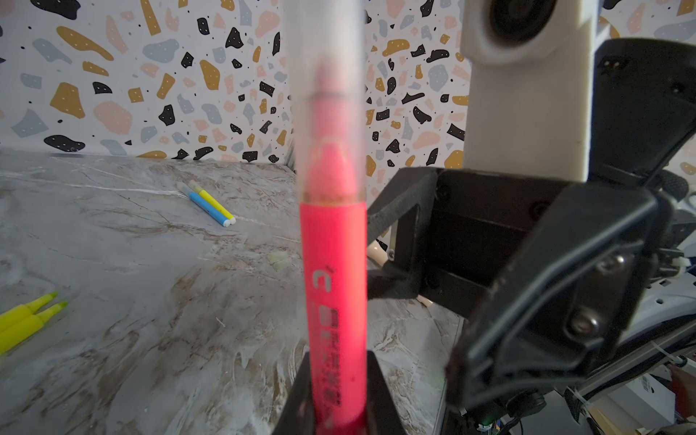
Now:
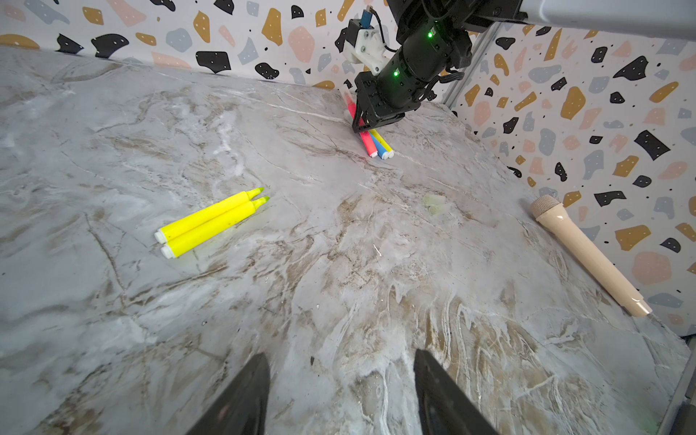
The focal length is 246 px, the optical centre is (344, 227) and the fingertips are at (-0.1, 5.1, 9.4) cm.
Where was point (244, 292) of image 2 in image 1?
out of view
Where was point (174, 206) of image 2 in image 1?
out of view
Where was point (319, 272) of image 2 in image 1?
[147, 369]
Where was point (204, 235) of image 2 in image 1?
out of view
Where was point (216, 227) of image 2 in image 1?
out of view
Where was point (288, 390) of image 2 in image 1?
out of view
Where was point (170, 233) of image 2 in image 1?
out of view
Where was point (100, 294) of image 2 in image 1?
out of view
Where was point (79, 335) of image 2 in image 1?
out of view
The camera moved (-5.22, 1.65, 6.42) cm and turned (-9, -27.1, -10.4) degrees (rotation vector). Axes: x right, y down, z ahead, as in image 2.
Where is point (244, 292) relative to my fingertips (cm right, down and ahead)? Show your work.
Same point in image 1: out of view, so can't triangulate
Depth by eye ~ 24.0 cm
Right of the camera ~ -9.7 cm
Down from the camera ~ 5.8 cm
From the fingertips = (right, down, depth) - fingertips = (-9.7, 5.8, 24.0) - (-0.1, 5.1, 9.4) = (-9.6, 0.7, 14.6) cm
Between the fingers? no
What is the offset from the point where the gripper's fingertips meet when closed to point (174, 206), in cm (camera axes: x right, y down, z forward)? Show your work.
Same point in image 1: out of view, so can't triangulate
Depth by eye ~ 26.9 cm
Right of the camera = (x - centre x) * depth / focal length = (174 - 344) * 26.9 / 246 = -18.6 cm
Down from the camera = (y - centre y) * depth / focal length = (206 - 227) * 26.9 / 246 = -2.3 cm
From the fingertips = (right, down, depth) - fingertips = (-18.6, -2.3, 26.9) - (-0.1, 5.1, 9.4) = (-18.5, -7.4, 17.5) cm
Between the fingers? no
